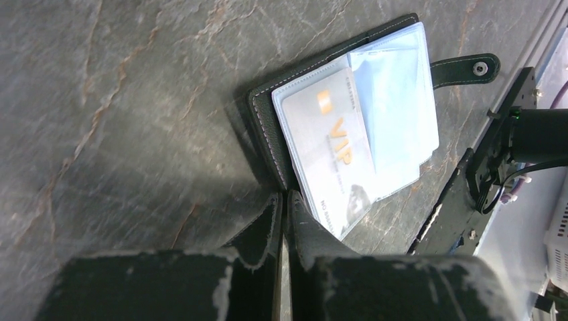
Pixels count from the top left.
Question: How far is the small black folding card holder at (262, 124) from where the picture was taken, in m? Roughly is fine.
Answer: approximately 0.14 metres

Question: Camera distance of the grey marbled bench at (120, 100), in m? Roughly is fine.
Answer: approximately 0.10 metres

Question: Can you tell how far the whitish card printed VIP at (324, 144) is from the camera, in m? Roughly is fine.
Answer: approximately 0.15 metres

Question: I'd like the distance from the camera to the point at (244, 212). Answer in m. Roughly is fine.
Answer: approximately 0.14 metres

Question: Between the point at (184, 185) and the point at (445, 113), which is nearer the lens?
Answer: the point at (184, 185)

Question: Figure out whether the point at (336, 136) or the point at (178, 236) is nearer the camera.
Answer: the point at (178, 236)

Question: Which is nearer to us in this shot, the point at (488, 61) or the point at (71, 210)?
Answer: the point at (71, 210)

